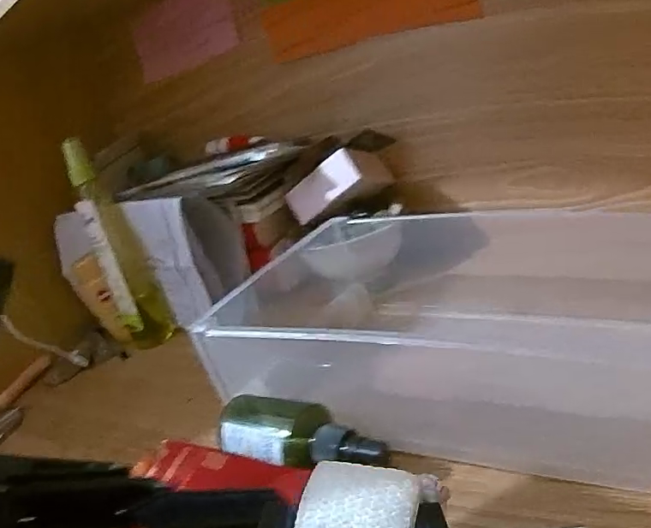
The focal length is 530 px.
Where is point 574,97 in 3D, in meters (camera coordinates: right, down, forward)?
(0.199, -0.148, 0.390)

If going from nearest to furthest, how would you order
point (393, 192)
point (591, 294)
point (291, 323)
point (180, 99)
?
point (591, 294) < point (291, 323) < point (393, 192) < point (180, 99)

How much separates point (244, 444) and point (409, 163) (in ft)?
1.055

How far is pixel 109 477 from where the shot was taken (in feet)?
0.596

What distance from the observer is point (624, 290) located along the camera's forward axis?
0.306 metres

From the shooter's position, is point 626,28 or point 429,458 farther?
point 626,28

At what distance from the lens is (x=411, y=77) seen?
454mm

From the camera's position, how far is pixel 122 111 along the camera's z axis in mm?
630

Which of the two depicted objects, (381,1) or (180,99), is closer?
(381,1)

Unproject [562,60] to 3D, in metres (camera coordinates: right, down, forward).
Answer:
(0.186, -0.177, 0.382)

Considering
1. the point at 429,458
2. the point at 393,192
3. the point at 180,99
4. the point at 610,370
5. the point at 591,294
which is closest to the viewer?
the point at 610,370

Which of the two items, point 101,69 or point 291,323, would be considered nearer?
point 291,323

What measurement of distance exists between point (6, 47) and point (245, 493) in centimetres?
52.2

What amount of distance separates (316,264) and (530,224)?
0.510ft

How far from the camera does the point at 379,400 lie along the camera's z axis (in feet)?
0.820

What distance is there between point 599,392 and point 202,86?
1.692ft

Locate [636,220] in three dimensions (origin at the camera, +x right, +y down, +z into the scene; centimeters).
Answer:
(18.7, -3.6, 28.4)

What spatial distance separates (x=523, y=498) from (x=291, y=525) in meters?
0.152

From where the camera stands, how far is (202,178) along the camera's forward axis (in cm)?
45.8

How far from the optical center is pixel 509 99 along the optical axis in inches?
16.52

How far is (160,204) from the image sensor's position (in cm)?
43.5

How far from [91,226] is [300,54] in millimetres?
254

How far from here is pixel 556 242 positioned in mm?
320
